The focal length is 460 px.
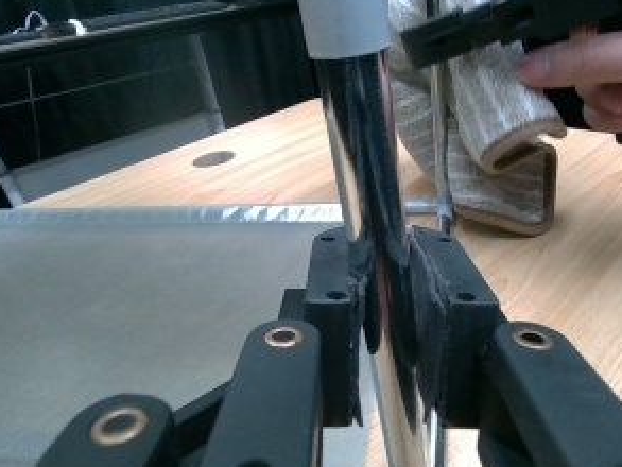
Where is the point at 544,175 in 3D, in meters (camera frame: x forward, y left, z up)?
(0.293, -0.153, 0.038)

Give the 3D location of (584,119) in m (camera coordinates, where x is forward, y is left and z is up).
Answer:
(0.268, -0.165, 0.069)

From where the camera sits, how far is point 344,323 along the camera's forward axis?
0.078 metres

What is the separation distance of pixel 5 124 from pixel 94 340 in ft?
5.206

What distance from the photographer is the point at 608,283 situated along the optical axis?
0.256 m

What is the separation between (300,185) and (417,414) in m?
0.360

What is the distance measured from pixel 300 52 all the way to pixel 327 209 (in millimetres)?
2184

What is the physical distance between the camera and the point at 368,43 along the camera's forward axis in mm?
73

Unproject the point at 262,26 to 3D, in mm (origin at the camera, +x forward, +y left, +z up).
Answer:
(2174, 224, 969)

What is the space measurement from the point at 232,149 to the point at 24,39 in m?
0.969

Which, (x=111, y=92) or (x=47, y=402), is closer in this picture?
(x=47, y=402)

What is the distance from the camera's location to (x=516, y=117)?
25.3cm

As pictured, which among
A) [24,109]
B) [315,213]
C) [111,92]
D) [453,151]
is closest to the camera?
[453,151]

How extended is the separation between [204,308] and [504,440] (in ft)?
0.804

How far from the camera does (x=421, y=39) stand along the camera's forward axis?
10.17 inches

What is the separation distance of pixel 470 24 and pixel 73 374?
28.8 cm

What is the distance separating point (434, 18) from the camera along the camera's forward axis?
255mm

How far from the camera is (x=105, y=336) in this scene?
0.287 m

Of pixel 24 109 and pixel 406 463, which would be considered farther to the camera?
pixel 24 109

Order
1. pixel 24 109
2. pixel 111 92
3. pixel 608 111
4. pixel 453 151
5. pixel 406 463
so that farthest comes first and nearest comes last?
1. pixel 111 92
2. pixel 24 109
3. pixel 453 151
4. pixel 608 111
5. pixel 406 463

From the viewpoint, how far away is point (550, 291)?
25.8 centimetres

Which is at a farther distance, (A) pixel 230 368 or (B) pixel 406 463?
(A) pixel 230 368

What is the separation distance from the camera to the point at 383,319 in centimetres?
8.9
